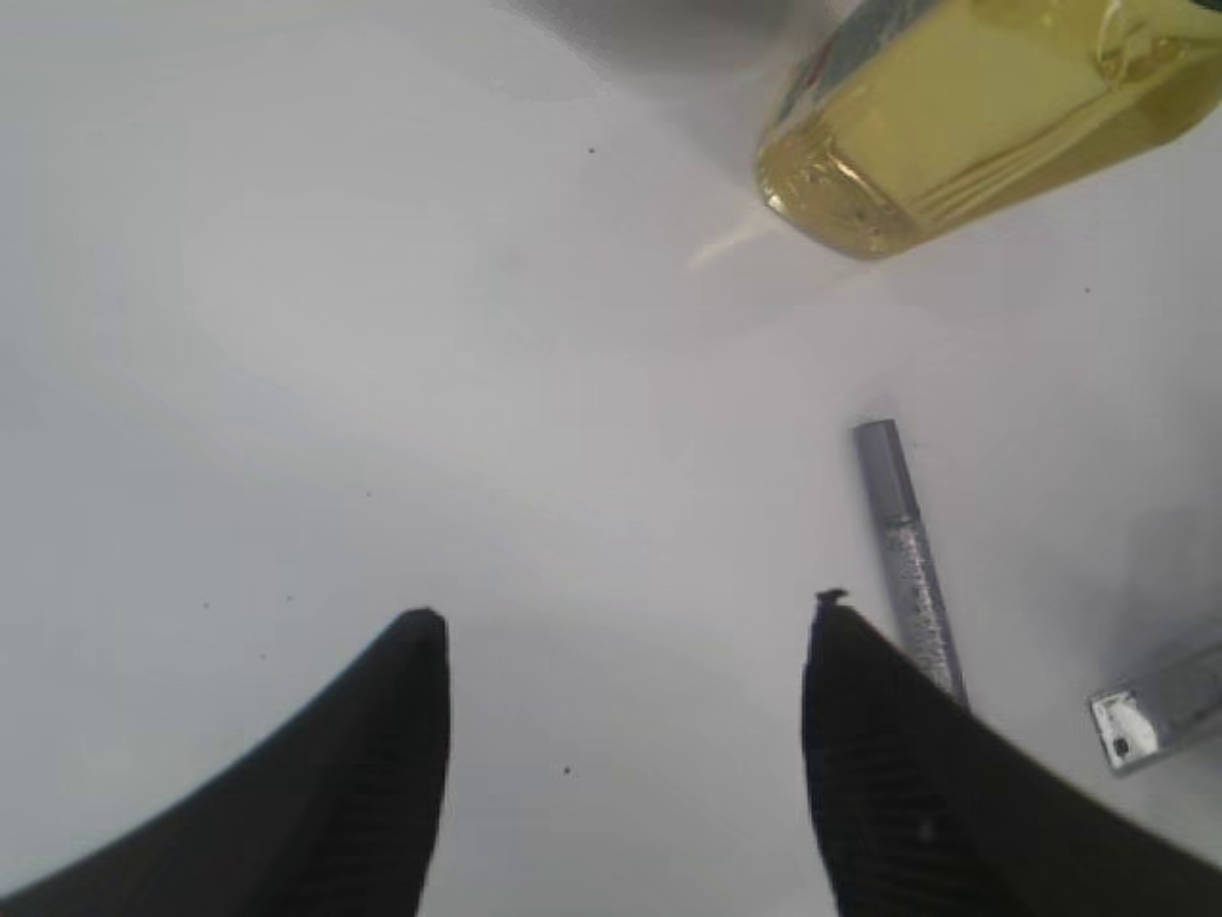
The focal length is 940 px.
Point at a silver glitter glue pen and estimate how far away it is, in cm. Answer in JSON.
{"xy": [907, 554], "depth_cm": 29.2}
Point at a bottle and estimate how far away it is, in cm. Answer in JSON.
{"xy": [955, 115], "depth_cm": 21.8}
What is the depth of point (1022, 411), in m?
0.313
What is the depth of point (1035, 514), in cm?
31.2
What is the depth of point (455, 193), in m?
0.275
